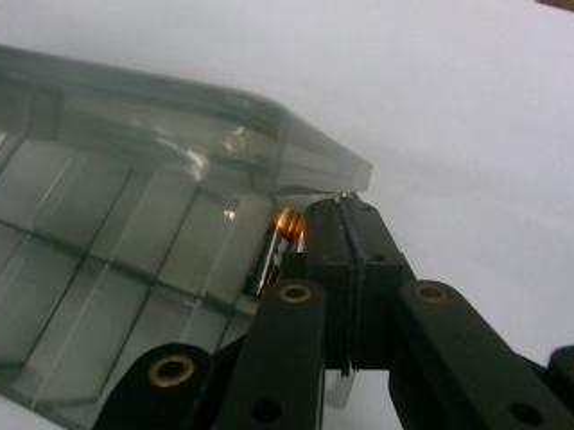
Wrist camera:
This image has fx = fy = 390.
- how far away is point [356, 291] from the camera in this shot
Report lengths in meters.
- Roughly 0.079m
- From where this photo was taken, how far away is point [194, 244], in meters?
- Roughly 0.215m
- Which would the camera see as farther away: point [253, 25] or point [255, 223]?
- Point [253, 25]
